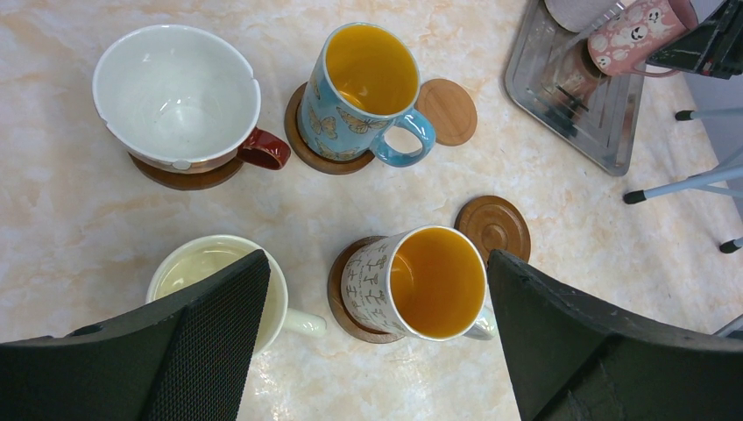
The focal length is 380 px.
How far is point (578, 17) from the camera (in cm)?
59.2
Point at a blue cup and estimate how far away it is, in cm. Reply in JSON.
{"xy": [362, 89], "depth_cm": 36.7}
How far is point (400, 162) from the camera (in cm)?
37.8
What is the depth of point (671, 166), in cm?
65.8
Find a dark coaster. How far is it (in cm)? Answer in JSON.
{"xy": [364, 333], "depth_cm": 37.6}
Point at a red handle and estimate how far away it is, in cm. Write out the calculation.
Location: (264, 151)
Edges: (244, 141), (286, 162)
Span in pixels = √((286 - 244)² + (162 - 141)²) = 47 px
Real span ≈ 3.6 cm
Distance = focal length · real span / span in pixels = 380 · 3.6 / 47 = 29.1 cm
